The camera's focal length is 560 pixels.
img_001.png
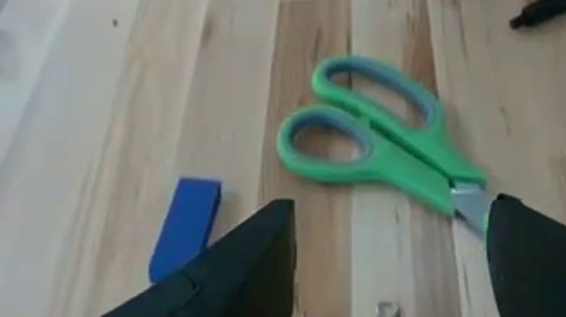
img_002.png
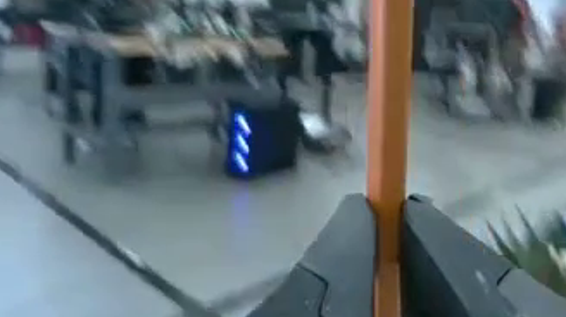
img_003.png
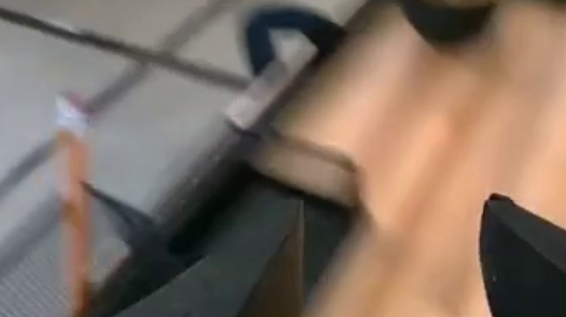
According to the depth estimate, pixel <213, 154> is 41.0cm from the camera.
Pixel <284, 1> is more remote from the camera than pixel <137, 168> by 51.0cm.
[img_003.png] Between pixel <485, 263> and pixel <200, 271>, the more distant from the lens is pixel <485, 263>.
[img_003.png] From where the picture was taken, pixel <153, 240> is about 34.2cm away.
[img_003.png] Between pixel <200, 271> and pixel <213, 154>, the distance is 33.7cm.
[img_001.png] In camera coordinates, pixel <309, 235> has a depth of 25.2cm.
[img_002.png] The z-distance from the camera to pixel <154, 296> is 219.2cm.
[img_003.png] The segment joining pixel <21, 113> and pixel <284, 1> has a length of 102.0cm.
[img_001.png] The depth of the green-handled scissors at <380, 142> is 25.9cm.
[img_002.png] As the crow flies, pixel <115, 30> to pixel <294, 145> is 137.0cm.
